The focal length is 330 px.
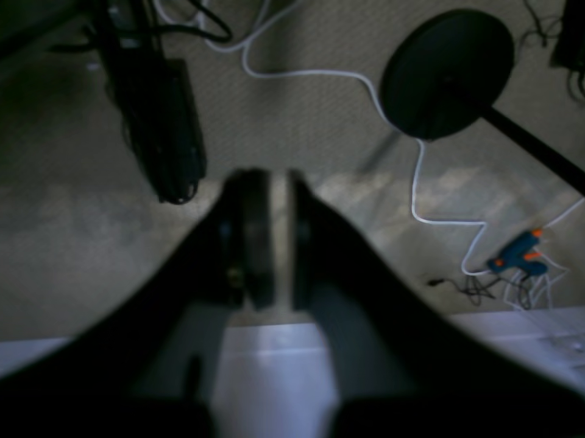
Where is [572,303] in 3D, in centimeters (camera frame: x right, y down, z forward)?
(102.2, 31.1, 125.9)

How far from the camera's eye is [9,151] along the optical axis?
0.583m

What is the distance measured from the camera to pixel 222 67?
0.549 metres

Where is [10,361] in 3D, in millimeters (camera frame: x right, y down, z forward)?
(-847, 428, 953)

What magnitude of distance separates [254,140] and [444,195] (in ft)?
1.566

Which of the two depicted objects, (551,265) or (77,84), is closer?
(77,84)

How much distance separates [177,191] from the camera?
61.7 centimetres

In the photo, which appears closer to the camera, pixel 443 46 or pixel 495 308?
pixel 443 46

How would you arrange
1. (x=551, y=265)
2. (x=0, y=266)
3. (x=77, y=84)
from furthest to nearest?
(x=551, y=265)
(x=0, y=266)
(x=77, y=84)

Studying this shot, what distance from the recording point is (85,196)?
2.193 feet

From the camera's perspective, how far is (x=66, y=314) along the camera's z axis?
2.986 ft

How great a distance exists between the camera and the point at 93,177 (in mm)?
644

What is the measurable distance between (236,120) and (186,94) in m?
0.112

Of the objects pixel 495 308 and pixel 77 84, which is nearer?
pixel 77 84

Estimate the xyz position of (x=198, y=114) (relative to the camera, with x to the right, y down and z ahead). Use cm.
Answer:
(-16.9, -18.7, 59.0)

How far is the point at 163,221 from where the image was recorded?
742 millimetres

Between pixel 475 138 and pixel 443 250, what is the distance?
0.347 meters

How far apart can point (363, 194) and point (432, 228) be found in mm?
243

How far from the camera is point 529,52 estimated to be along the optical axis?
24.10 inches

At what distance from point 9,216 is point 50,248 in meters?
0.110

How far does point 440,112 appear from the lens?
0.641 m

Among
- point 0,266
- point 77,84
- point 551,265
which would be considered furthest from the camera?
point 551,265

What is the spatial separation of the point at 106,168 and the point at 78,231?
19.6cm
